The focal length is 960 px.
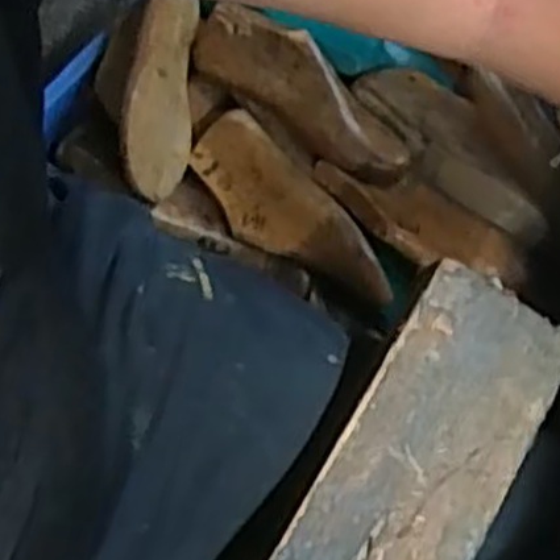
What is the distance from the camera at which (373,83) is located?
84.8cm

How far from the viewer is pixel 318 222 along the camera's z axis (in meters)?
0.802

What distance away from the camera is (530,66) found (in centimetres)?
32.2

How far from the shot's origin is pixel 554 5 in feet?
0.991

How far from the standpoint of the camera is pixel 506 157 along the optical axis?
84.7 centimetres

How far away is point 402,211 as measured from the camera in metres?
0.807

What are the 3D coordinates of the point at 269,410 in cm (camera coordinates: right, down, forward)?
(-0.5, 6.7, 51.8)

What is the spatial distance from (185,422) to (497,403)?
0.162m

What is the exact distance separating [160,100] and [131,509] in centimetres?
39.7

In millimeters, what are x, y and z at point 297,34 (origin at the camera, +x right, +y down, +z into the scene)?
(15, -212, 811)

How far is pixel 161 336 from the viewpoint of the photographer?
52.8 centimetres

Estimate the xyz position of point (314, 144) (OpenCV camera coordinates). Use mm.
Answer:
(30, -118, 825)

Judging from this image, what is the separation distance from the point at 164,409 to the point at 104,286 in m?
0.075

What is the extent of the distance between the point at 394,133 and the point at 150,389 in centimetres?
40.3

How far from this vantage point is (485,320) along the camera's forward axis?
1.671 feet

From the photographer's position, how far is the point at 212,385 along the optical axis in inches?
20.53
